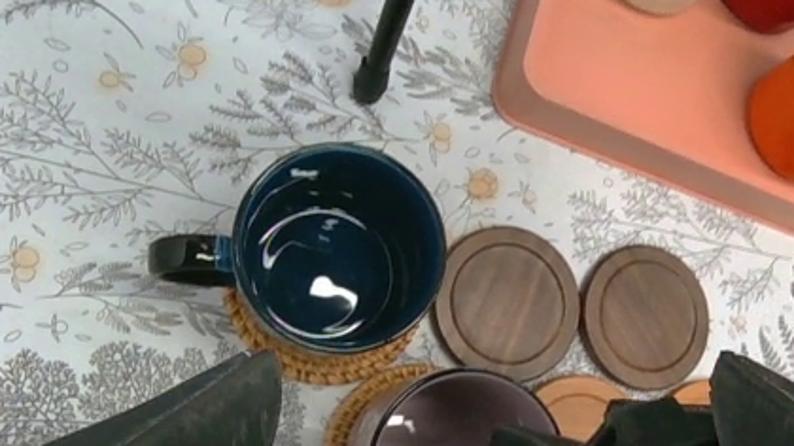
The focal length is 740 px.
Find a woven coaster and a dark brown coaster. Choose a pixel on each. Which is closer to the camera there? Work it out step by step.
Woven coaster: at (301, 365), depth ~ 38.0 cm
Dark brown coaster: at (645, 303), depth ~ 45.5 cm
Depths: 38.0 < 45.5
Closer: woven coaster
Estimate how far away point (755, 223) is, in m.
0.502
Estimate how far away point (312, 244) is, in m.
0.380
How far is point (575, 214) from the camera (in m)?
0.455
